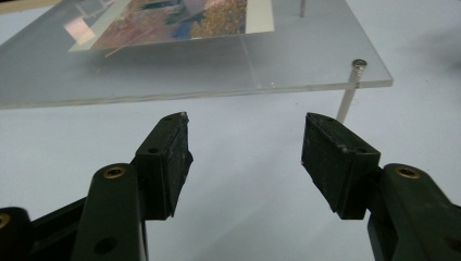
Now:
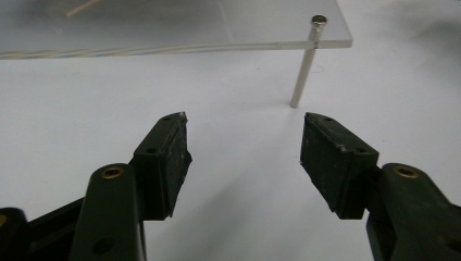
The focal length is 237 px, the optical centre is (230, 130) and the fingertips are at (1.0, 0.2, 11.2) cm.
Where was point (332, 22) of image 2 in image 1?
[371, 64]
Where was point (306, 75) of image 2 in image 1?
[347, 109]
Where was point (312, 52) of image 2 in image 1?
[353, 91]
